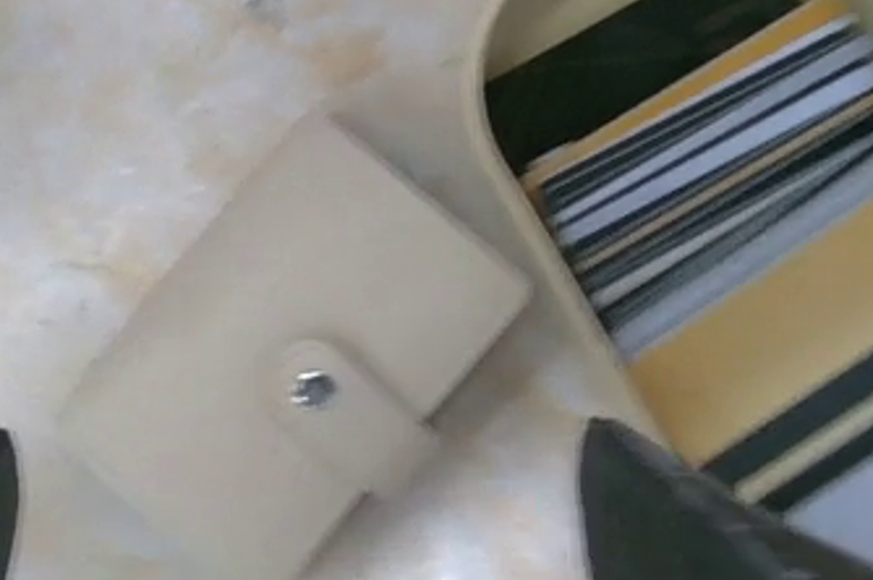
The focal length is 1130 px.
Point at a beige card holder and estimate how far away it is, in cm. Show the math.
Pixel: (330, 309)
Endpoints: (159, 532), (432, 202)
Apparent size = √((432 - 159)² + (532 - 202)²) = 428 px
Actual size ≈ 10.5 cm
Depth = focal length · actual size / apparent size = 1130 · 10.5 / 428 = 27.7 cm
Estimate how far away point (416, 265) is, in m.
0.273
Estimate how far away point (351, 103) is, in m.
0.300
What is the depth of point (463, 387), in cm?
30.0
